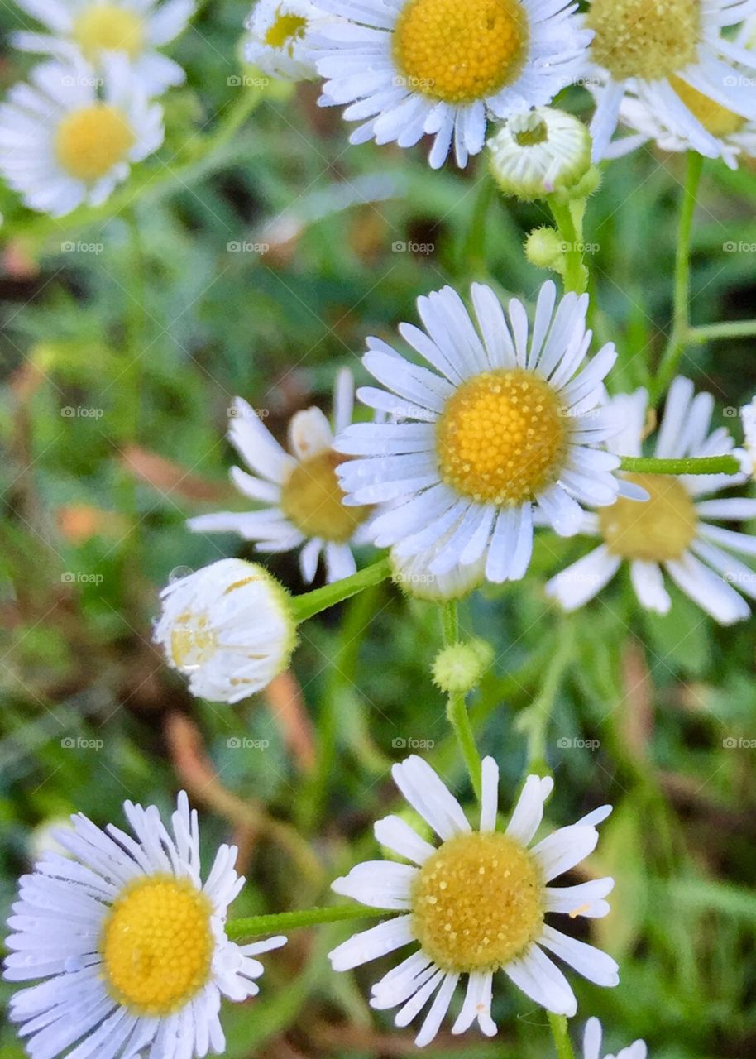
the white daisy flower at (484,432) span across: 0.017 metres
the white daisy flower at (484,432) observed depth: 0.091 metres
straight-line distance the yellow disc floret at (157,945) to the white daisy flower at (484,432): 0.035 metres
